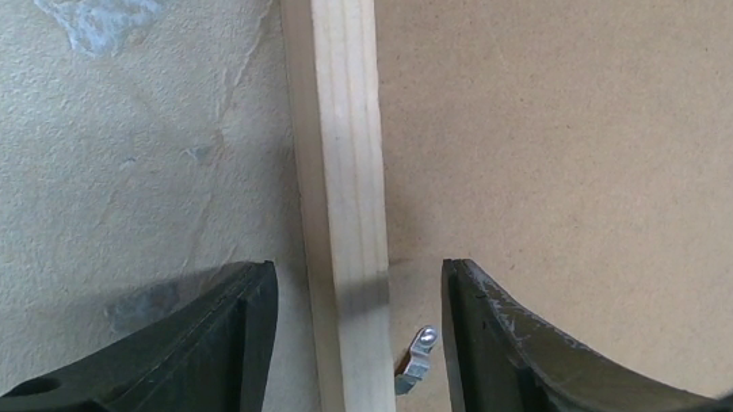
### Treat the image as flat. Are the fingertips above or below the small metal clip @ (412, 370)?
Above

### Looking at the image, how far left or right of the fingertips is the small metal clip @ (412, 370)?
Right by 0.014 metres

